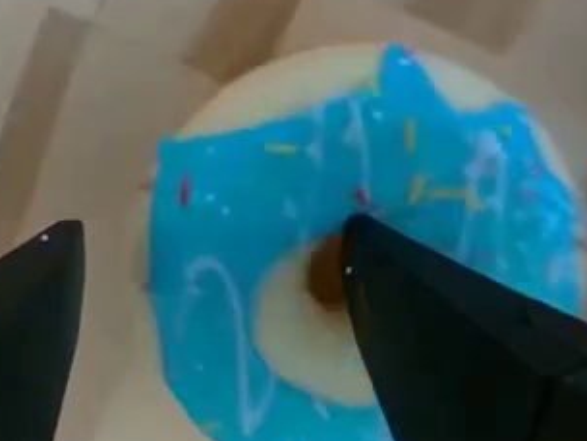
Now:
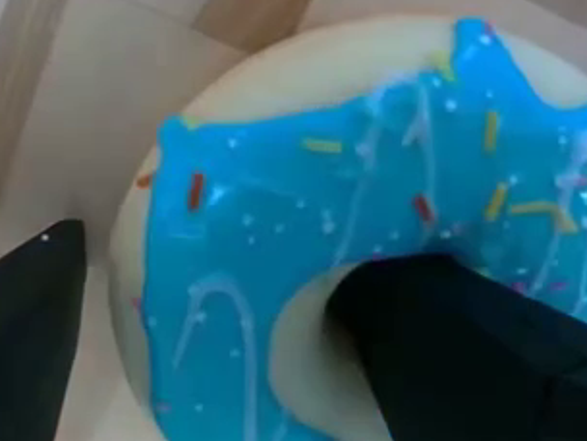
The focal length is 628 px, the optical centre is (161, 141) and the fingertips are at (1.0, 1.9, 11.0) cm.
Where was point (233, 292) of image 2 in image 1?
[220, 269]
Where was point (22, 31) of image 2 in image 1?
[46, 65]
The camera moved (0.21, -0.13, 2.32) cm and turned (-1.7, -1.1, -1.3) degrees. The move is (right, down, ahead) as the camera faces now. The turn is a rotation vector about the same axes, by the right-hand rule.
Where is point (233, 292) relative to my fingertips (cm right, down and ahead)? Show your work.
In image 1: (220, 269)
Lens distortion: small
Corrected for the turn = (220, 269) rotated by (1.7, 1.1, 1.3) degrees = (229, 251)
Parallax in y = 251 - 292 = -41 px
Pixels from centre = 251 - 141 = 110 px
Depth = (focal length * move down - pixels from centre * move ahead) / parallax = (628 * (-0.13) - 110 * 2.32) / (-41) = (-81.64 - 255.2) / (-41) = -336.84 / (-41) = 8.2 cm
Right of the camera = (x - centre x) * depth / focal length = (233 - 161) * 8.2 / 628 = 0.9 cm
Down from the camera = (y - centre y) * depth / focal length = (292 - 141) * 8.2 / 628 = 2.0 cm
Offset = (right, down, depth) - fingertips = (0.9, 2.0, 8.2) - (1.0, 1.9, 11.0) = (-0.1, 0.1, -2.8) cm
If I closed now, would that point be between the fingertips? maybe
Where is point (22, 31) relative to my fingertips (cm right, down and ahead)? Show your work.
In image 1: (46, 65)
Lens distortion: small
Corrected for the turn = (46, 65) rotated by (1.7, 1.1, 1.3) degrees = (60, 44)
Parallax in x = 60 - 22 = 38 px
Pixels from centre = 60 - 161 = -101 px
Depth = (focal length * move right - pixels from centre * move ahead) / parallax = (628 * 0.21 - (-101) * 2.32) / 38 = (131.88 - (-234.32)) / 38 = 366.2 / 38 = 9.6 cm
Right of the camera = (x - centre x) * depth / focal length = (22 - 161) * 9.6 / 628 = -2.1 cm
Down from the camera = (y - centre y) * depth / focal length = (31 - 141) * 9.6 / 628 = -1.7 cm
Offset = (right, down, depth) - fingertips = (-2.1, -1.7, 9.6) - (1.0, 1.9, 11.0) = (-3.1, -3.6, -1.4) cm
If I closed now, would that point be between the fingertips? no
